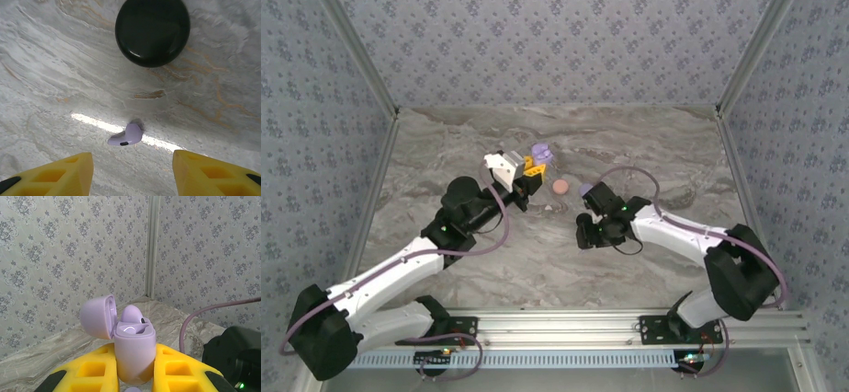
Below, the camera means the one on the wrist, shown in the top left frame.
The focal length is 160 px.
Moving forward 90mm along where it's aimed, does the hand stay short of the shiny black round case near (152, 31)?
(a) Yes
(b) No
(b)
how far forward along the gripper's pointing direction is the small glossy lilac earbud near (127, 136) relative to the finger tips
(a) 32mm
(b) 16mm
(c) 68mm
(d) 7mm
(a)
how to center the jaws on the shiny black round case near (152, 31)? left or right, up or down, how much
(a) 12mm to the right / 67mm up
(b) 12mm to the right / 67mm down
(a)
Exercise: find the lateral displacement from the fingertips to the small glossy lilac earbud near (127, 136). Answer in millimetres.
4mm to the left
